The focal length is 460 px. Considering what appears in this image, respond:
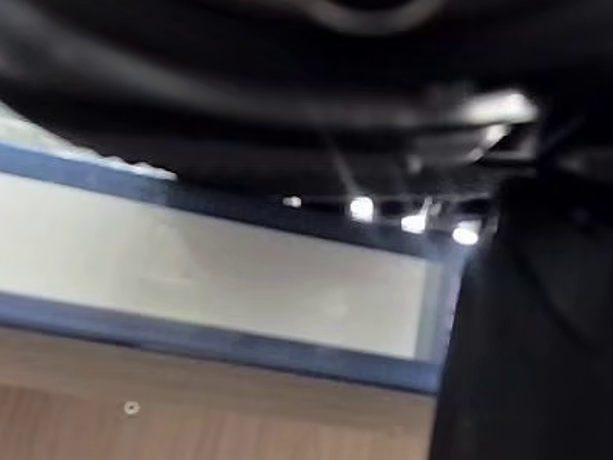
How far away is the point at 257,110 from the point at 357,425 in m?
0.07

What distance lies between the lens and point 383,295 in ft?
0.28

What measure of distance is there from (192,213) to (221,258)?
1.0cm

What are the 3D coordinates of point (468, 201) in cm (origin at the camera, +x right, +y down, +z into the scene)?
(2.9, -0.5, 8.0)

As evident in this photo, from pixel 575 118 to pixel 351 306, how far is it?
5.0 centimetres

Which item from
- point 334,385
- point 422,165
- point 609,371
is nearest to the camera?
point 609,371

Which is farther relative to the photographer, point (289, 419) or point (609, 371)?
point (289, 419)

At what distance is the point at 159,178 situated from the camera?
9.0 cm

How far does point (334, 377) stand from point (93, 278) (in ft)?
0.15

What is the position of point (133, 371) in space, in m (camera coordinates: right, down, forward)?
(-0.033, 0.028, 0.090)

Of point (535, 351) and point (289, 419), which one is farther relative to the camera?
point (289, 419)

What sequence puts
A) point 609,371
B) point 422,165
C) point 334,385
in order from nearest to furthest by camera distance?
point 609,371 → point 422,165 → point 334,385

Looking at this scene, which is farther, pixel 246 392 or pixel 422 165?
pixel 246 392

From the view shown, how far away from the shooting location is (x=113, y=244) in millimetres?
88

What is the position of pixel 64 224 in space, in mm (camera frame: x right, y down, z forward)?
(-44, 0, 90)

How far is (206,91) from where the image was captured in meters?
0.05

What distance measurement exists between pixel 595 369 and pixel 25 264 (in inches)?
3.65

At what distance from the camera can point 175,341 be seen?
83 mm

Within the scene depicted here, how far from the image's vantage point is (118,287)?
86mm

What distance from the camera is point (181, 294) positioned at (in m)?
0.09

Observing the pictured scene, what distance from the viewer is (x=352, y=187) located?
0.239 feet

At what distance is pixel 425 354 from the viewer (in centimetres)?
8.3
